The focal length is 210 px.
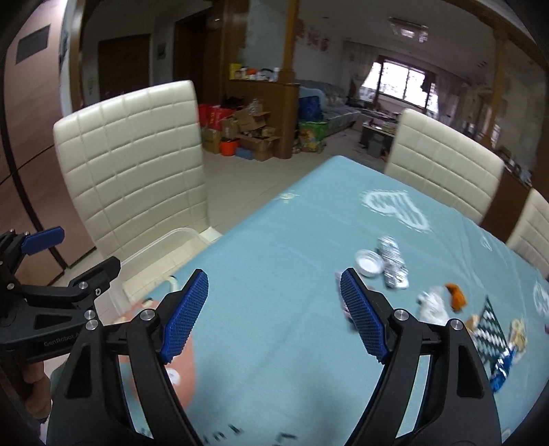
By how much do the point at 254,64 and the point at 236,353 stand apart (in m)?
2.846

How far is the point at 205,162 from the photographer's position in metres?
2.199

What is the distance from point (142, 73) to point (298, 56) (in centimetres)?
287.5

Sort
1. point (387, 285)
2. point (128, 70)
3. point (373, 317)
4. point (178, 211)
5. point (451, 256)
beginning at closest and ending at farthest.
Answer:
point (373, 317), point (387, 285), point (451, 256), point (178, 211), point (128, 70)

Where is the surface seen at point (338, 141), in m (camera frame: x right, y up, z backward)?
(1.022, 1.245, -3.098)

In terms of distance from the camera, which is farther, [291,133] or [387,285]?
[291,133]

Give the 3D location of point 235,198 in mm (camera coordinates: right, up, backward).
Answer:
(-309, 175, -1709)

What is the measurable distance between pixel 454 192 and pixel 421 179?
0.129 meters

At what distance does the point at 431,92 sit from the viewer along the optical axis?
11.485 ft

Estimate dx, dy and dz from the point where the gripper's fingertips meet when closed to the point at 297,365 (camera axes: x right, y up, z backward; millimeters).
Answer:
(22, -104, -41)

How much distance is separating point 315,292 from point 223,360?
13.2 centimetres

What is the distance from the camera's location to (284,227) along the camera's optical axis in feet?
1.059

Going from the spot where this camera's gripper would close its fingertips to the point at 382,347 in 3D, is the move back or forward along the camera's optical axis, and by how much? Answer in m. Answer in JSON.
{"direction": "back", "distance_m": 0.069}

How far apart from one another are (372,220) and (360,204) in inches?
1.93

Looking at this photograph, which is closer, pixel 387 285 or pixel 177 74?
pixel 387 285

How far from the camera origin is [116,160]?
0.389 metres

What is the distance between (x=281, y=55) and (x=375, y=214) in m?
2.558

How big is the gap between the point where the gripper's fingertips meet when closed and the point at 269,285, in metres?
0.120

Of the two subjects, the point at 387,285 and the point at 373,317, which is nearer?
the point at 373,317

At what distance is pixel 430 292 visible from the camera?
0.236 metres

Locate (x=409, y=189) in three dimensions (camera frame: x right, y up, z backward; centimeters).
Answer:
(35.9, 8.2, -47.4)

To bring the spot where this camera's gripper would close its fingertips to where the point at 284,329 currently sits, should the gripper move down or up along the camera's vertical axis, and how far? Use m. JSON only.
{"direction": "down", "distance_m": 0.077}

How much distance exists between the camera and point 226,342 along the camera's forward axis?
0.602ft

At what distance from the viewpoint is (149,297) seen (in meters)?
0.211

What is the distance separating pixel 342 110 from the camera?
12.060 ft

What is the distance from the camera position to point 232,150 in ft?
7.572

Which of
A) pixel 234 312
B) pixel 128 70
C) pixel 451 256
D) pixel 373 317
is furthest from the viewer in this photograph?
pixel 128 70
